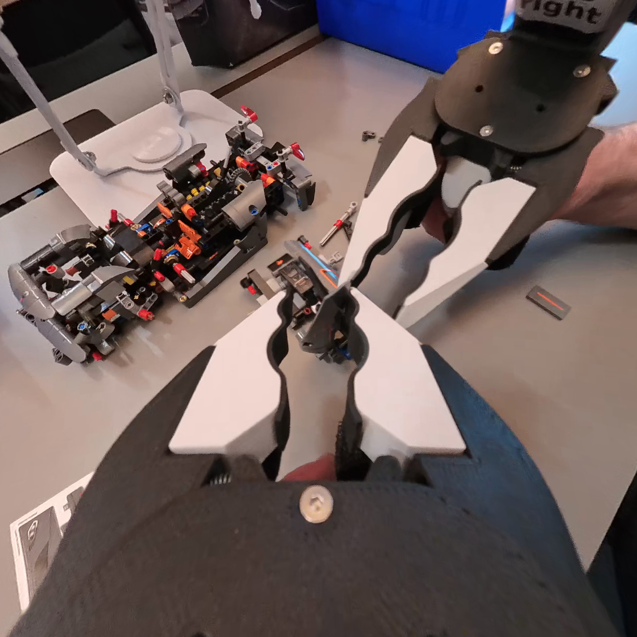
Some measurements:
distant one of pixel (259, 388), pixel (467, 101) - Pixel (467, 101).
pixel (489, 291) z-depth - 0.24m.
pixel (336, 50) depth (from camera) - 0.42m.
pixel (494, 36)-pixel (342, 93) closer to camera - Pixel (494, 36).
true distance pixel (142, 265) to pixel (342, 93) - 0.36m.
